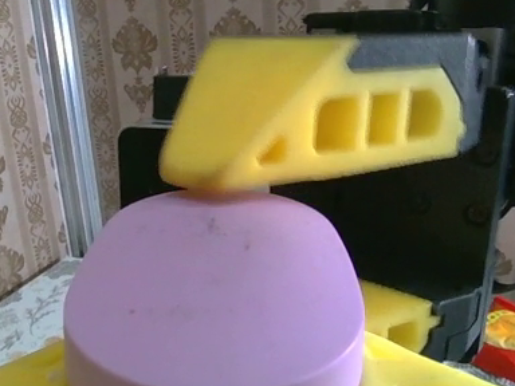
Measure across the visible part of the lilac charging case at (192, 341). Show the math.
Real span ~ 3.4 cm
Edge pixels: (66, 341), (362, 341)
Apparent span = 362 - 66 = 296 px
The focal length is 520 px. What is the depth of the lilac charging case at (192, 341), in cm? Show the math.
Distance = focal length * real span / apparent span = 520 * 3.4 / 296 = 6.0 cm
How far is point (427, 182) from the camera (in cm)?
14.2
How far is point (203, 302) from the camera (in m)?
0.062
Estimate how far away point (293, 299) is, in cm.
6.3
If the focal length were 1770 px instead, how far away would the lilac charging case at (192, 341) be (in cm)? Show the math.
Distance = focal length * real span / apparent span = 1770 * 3.4 / 296 = 20.3 cm
